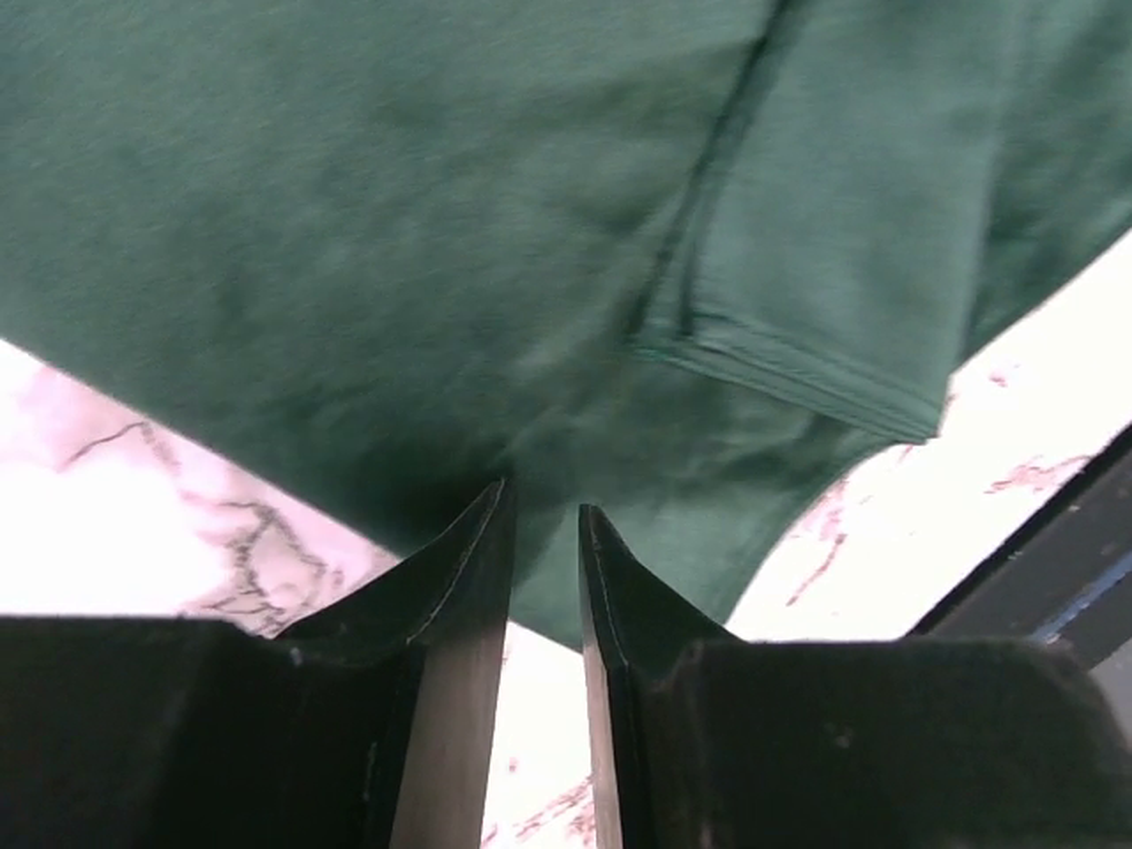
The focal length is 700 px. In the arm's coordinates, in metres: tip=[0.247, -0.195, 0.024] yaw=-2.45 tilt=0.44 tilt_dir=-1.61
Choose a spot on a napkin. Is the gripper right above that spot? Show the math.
Napkin: at (356, 232)
Going straight down, the gripper lands at: (529, 494)
Offset right in the image ≈ -0.029 m
Offset up in the image ≈ 0.063 m
Image right, in the arm's axes = (cos(yaw), sin(yaw)) = (cos(-2.45), sin(-2.45)) = (-0.770, -0.638)
Image up, in the arm's axes = (-sin(yaw), cos(yaw)) = (0.638, -0.770)
Move = offset right · image right + offset up · image up = -0.029 · (-0.770, -0.638) + 0.063 · (0.638, -0.770) = (0.063, -0.030) m
Goal = tip + move = (0.247, -0.195) + (0.063, -0.030) = (0.310, -0.225) m
Length of the move = √(0.063² + (-0.030)²) = 0.070 m
Lined up (within 0.02 m)? 0.070 ≥ 0.02, so no
